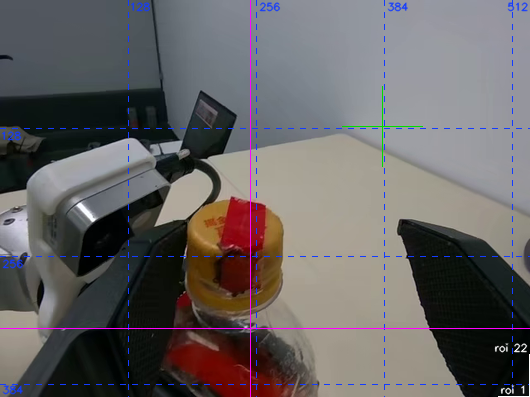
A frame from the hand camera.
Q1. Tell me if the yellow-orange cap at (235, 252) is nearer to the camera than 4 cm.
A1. No.

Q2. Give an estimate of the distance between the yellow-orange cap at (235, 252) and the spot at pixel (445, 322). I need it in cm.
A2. That's roughly 5.5 cm.

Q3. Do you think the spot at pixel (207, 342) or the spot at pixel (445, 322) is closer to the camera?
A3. It looks like the spot at pixel (445, 322) is nearer.

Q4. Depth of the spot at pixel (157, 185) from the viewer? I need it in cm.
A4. Roughly 13.0 cm.

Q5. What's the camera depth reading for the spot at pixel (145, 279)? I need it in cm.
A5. Approximately 6.8 cm.

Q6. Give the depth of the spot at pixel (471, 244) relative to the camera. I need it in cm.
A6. Somewhere near 7.5 cm.

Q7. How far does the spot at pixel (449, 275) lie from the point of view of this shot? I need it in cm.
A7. Looks like 7.7 cm.

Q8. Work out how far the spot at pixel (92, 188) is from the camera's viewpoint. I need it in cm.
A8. Depth: 11.5 cm.

